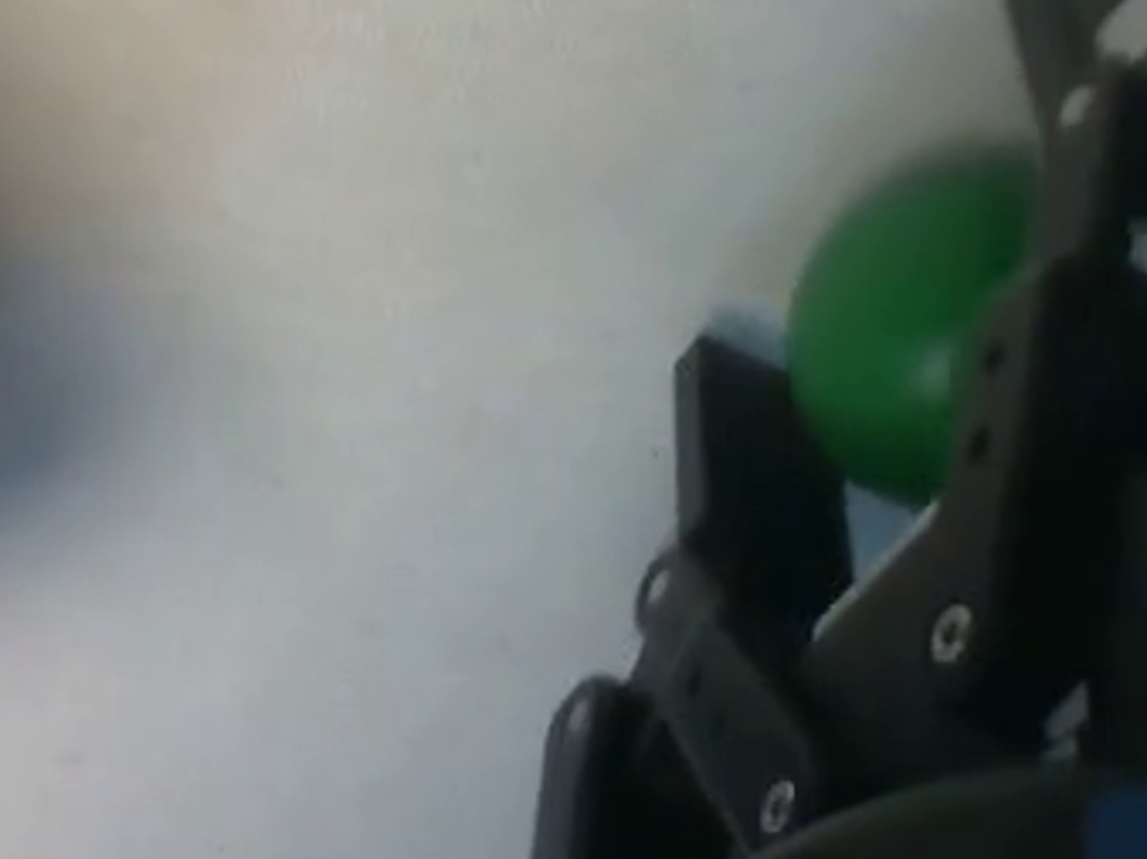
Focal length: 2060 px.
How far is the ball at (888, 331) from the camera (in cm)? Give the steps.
Actual span ≈ 4.4 cm
Opposite edges: (839, 470), (955, 147)
Span in the image = √((955 - 839)² + (470 - 147)²) = 343 px
Depth = focal length · actual span / span in the image = 2060 · 4.4 / 343 = 26.4 cm
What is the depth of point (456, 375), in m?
0.280
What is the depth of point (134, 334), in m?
0.272
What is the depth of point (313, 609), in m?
0.309
